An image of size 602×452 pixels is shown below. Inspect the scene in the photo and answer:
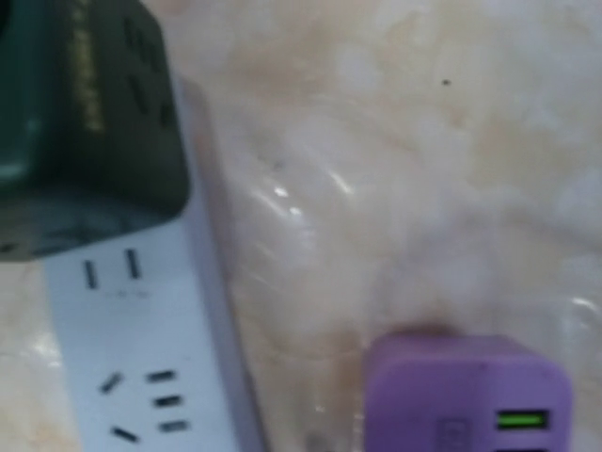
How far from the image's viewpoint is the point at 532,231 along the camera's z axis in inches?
5.10

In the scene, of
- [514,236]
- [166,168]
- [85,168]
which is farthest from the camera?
[514,236]

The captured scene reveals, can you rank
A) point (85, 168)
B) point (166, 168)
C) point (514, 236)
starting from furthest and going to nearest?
1. point (514, 236)
2. point (166, 168)
3. point (85, 168)

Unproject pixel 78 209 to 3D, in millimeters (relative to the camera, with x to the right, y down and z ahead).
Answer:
(-35, -3, 74)

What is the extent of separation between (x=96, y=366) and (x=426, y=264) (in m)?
0.092

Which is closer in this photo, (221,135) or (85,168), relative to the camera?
(85,168)

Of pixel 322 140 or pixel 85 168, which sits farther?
pixel 322 140

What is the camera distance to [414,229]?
0.134 m

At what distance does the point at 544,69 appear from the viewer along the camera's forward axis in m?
0.133

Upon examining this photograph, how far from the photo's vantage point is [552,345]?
12.6cm

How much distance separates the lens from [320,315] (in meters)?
0.135

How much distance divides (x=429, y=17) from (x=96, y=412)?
14.7 centimetres

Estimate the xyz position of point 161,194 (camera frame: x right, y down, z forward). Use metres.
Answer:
(-0.026, -0.006, 0.091)

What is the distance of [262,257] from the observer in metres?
0.139

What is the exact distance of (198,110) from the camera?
145 millimetres

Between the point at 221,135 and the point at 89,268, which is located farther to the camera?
the point at 221,135

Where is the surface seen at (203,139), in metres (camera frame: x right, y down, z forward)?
(-0.028, -0.026, 0.144)

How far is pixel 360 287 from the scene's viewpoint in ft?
0.442

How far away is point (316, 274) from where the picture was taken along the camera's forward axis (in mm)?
137

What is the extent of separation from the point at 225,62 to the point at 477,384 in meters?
0.116

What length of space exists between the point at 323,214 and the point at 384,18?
0.064 meters
